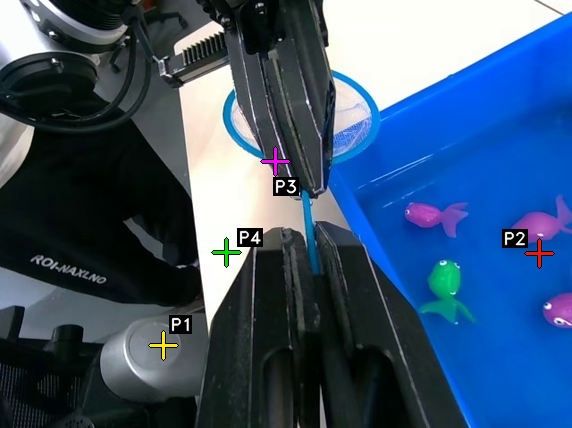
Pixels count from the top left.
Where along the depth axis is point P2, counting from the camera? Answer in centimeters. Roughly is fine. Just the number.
21

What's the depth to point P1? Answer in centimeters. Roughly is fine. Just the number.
36

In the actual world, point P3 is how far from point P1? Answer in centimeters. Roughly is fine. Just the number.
32

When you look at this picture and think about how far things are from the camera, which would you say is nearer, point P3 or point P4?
point P3

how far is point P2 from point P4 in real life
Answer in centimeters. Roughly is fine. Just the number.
25

